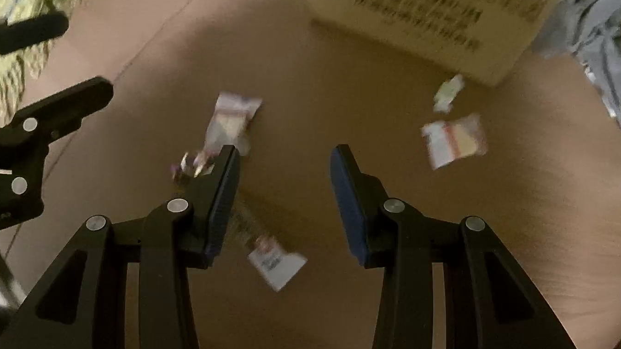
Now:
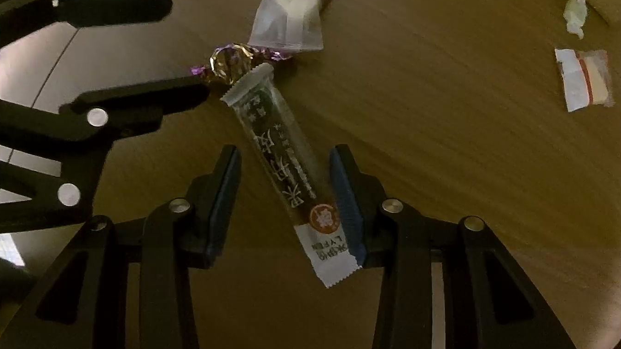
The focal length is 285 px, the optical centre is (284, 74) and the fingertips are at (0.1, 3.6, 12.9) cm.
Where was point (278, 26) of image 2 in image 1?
[221, 140]
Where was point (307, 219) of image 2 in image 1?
[254, 247]
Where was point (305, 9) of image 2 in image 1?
[237, 129]
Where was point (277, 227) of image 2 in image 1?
[235, 257]
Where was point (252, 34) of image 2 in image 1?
[205, 146]
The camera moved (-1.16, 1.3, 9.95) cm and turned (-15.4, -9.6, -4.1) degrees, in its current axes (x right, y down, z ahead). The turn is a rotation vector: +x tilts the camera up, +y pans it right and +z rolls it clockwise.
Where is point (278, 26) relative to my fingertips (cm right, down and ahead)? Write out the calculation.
In image 1: (221, 140)
Lens distortion: too large to triangulate
Depth ~ 15.2 cm
Right of the camera = (x - centre x) * depth / focal length = (278 - 284) * 15.2 / 285 = -0.3 cm
Down from the camera = (y - centre y) * depth / focal length = (26 - 74) * 15.2 / 285 = -2.6 cm
From the fingertips = (right, down, depth) - fingertips = (-0.3, -2.6, 15.2) - (0.1, 3.6, 12.9) = (-0.4, -6.2, 2.3) cm
Between the fingers? no
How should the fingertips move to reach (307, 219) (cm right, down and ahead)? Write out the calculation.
In image 1: (254, 247)
Lens distortion: too large to triangulate
Depth ~ 11.0 cm
Right of the camera ~ 1.0 cm
Down from the camera ~ 6.2 cm
From the fingertips = (right, down, depth) - fingertips = (1.0, 6.2, 11.0) - (0.1, 3.6, 12.9) = (0.9, 2.6, -1.9) cm
Between the fingers? no
